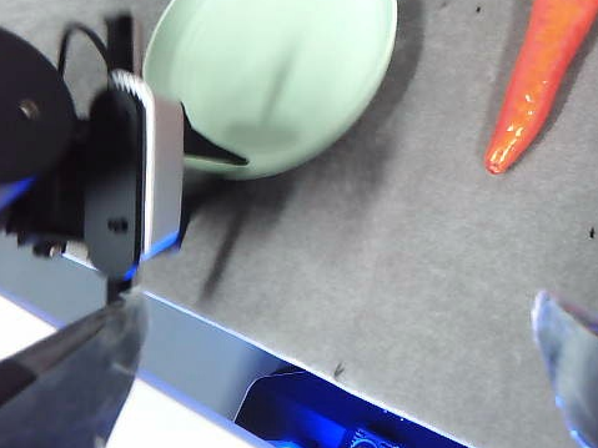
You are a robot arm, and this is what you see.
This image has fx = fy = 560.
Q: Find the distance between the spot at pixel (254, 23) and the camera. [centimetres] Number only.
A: 43.8
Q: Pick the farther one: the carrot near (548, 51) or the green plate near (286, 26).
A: green plate
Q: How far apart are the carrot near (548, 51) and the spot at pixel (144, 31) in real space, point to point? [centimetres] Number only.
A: 33.4
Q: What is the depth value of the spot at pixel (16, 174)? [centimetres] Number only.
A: 21.8
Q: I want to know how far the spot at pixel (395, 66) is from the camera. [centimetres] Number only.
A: 37.5
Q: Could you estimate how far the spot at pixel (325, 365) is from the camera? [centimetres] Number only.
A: 34.0
